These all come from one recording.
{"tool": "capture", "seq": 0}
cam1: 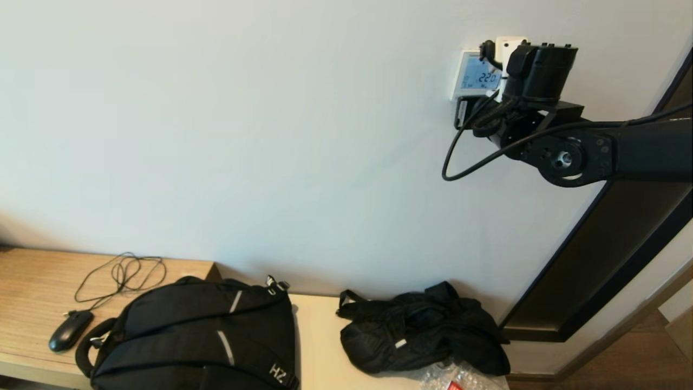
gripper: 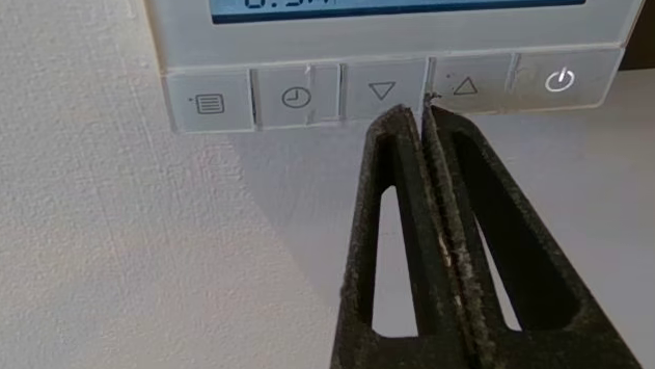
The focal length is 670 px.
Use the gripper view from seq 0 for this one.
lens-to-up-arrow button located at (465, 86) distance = 0.115 meters
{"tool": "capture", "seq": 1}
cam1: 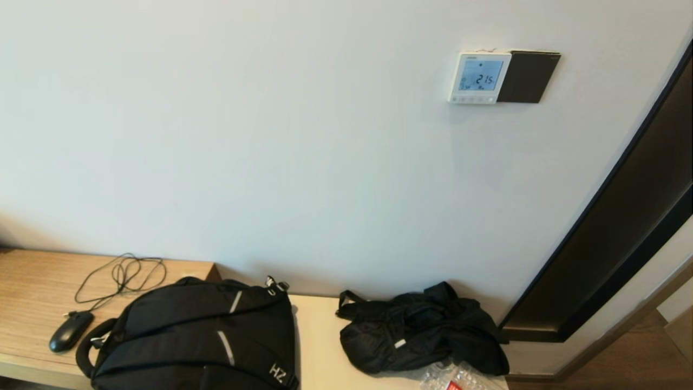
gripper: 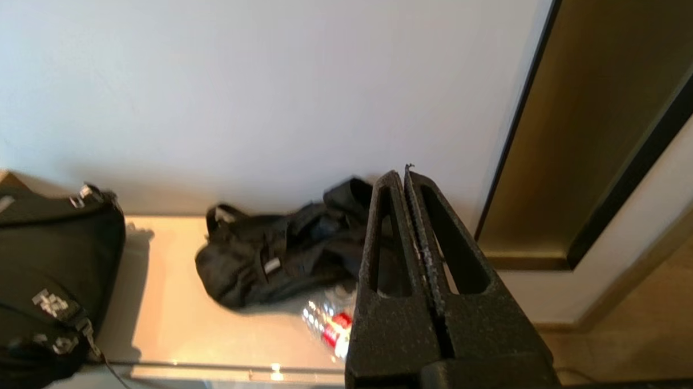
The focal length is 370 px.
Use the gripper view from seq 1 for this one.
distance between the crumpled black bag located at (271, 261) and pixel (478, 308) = 0.644 meters
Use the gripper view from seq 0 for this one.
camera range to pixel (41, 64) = 0.129 meters
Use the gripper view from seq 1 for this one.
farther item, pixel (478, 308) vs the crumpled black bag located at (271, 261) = the crumpled black bag located at (271, 261)
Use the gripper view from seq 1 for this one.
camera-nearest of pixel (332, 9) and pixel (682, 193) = pixel (332, 9)
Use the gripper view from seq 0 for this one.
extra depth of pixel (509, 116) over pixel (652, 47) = 0.028 meters
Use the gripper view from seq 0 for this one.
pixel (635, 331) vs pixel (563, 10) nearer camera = pixel (563, 10)
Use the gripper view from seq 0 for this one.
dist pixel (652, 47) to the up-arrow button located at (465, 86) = 0.041 meters
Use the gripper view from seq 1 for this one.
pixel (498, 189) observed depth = 0.769 meters
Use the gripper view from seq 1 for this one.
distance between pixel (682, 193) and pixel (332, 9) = 0.793 meters
